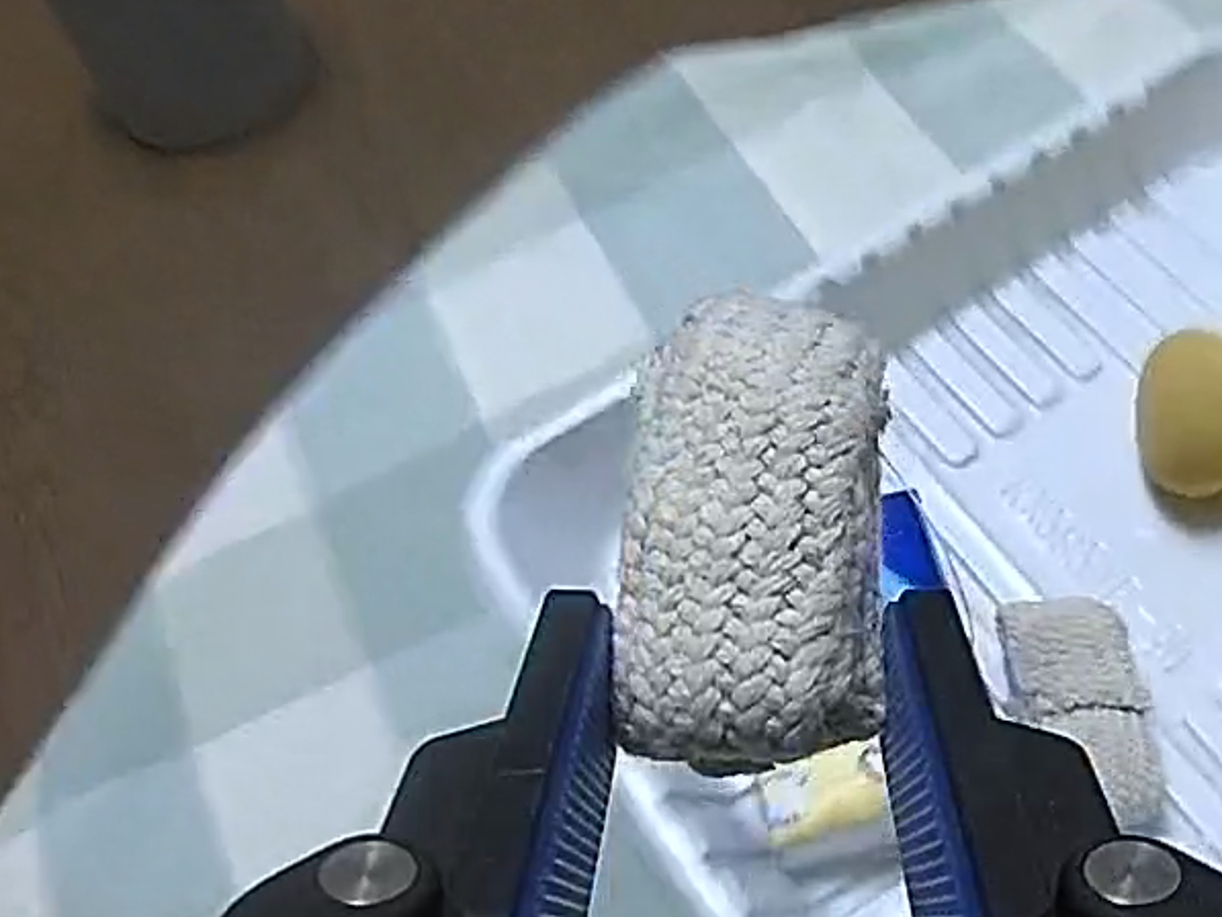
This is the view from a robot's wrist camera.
- the white woven scrubber camera distance: 114 mm.
- grip width for the white woven scrubber: 25 mm.
- measured distance the white woven scrubber @ x=752, y=531 to the white tray @ x=1171, y=97: 282 mm.
- the round checked table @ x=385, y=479 depth: 334 mm.
- measured depth of the white tray: 353 mm.
